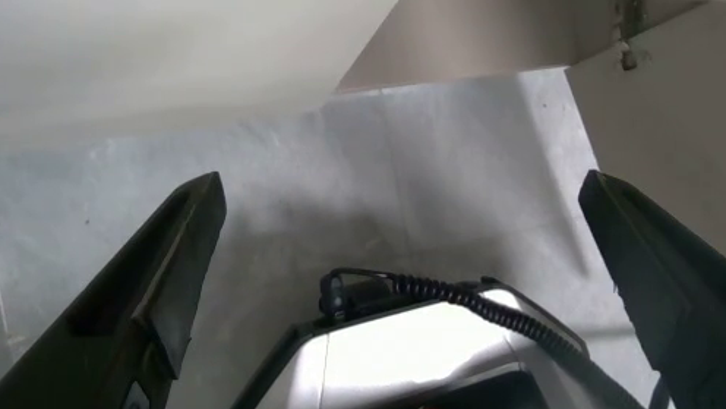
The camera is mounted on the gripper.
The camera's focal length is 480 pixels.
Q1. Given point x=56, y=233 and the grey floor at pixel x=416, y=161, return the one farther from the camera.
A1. grey floor at pixel x=416, y=161

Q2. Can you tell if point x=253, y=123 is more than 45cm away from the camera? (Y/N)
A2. Y.

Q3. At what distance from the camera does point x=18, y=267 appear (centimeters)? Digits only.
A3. 61.5

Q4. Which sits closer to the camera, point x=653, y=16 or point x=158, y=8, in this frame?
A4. point x=158, y=8

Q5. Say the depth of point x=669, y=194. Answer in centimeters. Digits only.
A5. 60.5

